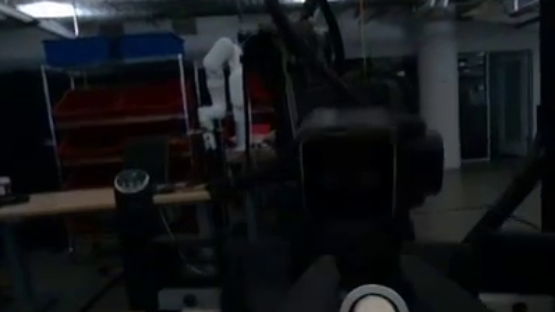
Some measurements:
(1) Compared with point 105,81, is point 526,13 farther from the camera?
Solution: Yes.
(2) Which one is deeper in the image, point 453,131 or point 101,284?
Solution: point 453,131
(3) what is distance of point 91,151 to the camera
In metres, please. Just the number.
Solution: 3.71
